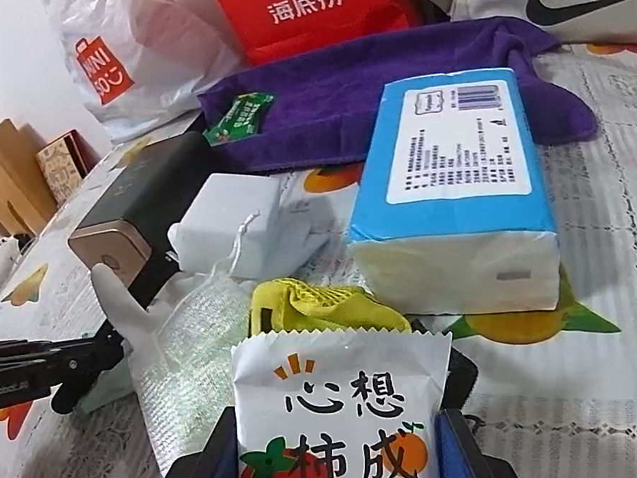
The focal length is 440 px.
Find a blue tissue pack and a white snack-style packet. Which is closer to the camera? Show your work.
Blue tissue pack: at (450, 224), depth: about 17.1 cm
White snack-style packet: at (339, 473), depth: about 10.0 cm
Comparison: 10.0 < 17.1
Answer: white snack-style packet
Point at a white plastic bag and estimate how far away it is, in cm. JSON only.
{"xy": [141, 56], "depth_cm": 45.1}
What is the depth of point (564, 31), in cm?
35.8
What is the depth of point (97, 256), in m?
0.298
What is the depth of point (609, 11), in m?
0.318
